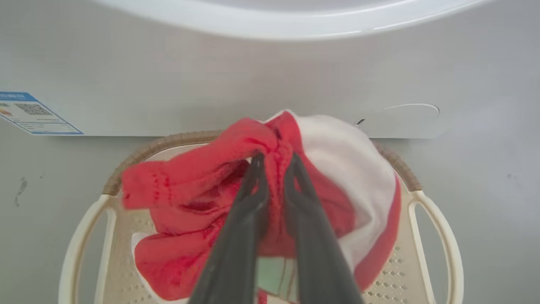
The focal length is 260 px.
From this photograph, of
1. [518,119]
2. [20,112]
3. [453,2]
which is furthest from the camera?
[518,119]

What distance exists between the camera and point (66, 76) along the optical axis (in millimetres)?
255

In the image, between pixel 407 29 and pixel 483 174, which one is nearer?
pixel 407 29

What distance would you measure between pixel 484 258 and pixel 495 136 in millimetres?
246

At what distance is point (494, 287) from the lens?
387mm

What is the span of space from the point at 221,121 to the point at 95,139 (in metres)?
0.209

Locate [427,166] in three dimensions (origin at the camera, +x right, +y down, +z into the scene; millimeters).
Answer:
(280, 26, 454)

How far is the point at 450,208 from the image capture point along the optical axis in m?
0.429

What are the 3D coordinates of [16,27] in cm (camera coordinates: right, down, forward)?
(-19.3, -9.5, 19.5)

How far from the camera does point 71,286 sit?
0.630ft

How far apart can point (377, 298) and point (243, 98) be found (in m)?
0.277

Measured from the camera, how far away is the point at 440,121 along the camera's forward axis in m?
0.366

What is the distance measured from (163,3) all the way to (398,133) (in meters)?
0.361

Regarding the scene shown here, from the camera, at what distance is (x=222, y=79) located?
262mm

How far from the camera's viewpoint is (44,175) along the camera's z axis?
381mm

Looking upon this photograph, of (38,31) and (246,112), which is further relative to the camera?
(246,112)

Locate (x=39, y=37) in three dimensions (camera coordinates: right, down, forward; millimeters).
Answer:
(-183, -91, 206)

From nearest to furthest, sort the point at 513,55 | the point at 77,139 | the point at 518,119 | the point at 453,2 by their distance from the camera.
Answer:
the point at 453,2, the point at 513,55, the point at 77,139, the point at 518,119

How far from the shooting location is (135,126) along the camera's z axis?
14.08 inches

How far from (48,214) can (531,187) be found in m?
0.804

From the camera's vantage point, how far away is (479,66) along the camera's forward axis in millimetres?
249

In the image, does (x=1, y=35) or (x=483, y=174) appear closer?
(x=1, y=35)

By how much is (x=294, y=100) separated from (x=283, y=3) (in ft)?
0.386
